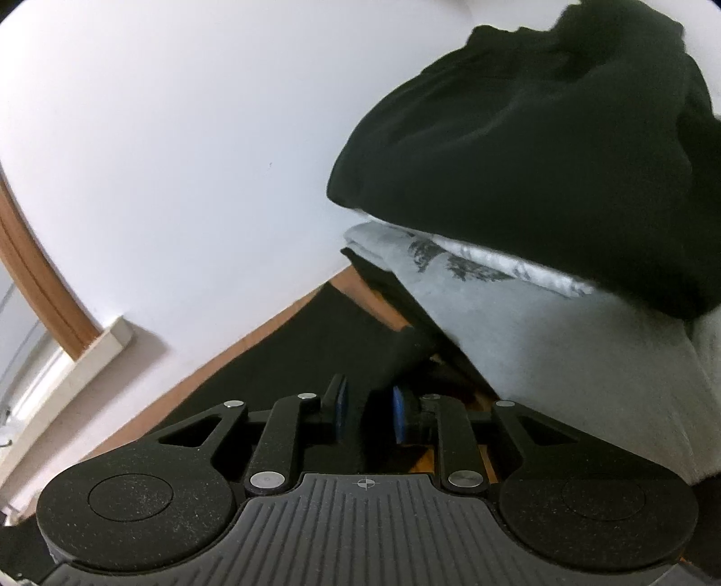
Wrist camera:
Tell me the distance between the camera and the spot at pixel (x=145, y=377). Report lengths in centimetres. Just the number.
35.1
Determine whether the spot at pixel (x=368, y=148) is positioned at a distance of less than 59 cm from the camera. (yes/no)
Yes
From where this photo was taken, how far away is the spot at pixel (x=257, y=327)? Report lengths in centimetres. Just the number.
37.2
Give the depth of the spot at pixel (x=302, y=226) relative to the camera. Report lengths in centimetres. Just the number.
35.2
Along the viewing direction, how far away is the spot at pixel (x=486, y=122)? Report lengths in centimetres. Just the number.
16.0
